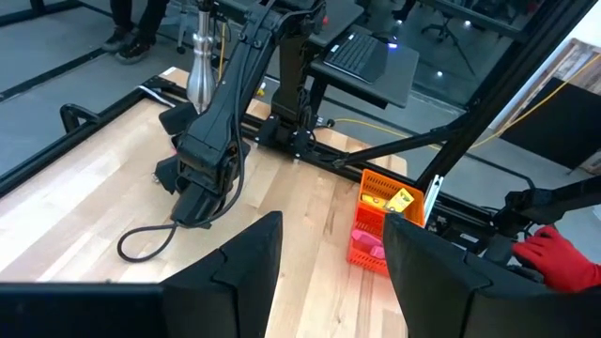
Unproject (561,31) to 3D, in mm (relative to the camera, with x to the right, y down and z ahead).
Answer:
(400, -219, 467)

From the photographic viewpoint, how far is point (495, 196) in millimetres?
2533

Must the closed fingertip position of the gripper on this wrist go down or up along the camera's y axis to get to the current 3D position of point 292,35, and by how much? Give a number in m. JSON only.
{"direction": "up", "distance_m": 0.216}

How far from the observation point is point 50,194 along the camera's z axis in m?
0.519

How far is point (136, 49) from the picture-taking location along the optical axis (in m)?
2.393

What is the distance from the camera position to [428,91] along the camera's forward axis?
3.585 metres

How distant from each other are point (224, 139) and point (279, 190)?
29.9 cm

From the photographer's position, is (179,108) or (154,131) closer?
(179,108)

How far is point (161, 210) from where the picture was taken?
56.0cm

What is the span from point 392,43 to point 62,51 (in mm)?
2391

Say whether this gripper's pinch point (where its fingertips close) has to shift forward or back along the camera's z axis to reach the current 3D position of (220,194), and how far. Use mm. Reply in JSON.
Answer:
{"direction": "forward", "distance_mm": 335}

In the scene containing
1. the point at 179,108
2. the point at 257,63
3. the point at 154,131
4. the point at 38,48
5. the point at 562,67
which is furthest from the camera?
the point at 562,67

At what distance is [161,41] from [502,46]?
11.099 feet

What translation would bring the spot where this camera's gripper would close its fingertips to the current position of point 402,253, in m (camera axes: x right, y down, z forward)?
(0.019, 0.004, -0.022)

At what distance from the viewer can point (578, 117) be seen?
2972mm

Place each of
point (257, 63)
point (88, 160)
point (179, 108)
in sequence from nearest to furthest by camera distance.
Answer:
point (257, 63), point (179, 108), point (88, 160)

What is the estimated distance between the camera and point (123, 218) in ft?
1.733

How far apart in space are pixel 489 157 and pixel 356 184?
279.6cm

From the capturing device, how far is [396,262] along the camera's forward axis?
0.093 metres

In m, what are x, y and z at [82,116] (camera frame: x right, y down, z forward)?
(-0.468, -0.117, 0.637)

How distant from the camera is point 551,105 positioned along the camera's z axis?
300.6 cm

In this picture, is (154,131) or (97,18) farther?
(97,18)

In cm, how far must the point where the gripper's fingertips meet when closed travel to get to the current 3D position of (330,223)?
55.5

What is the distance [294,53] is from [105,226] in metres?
0.437

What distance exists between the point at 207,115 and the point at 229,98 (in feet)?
0.126

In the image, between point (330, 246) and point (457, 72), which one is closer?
point (330, 246)

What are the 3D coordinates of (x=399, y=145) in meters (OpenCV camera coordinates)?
(0.216, -0.059, 0.683)
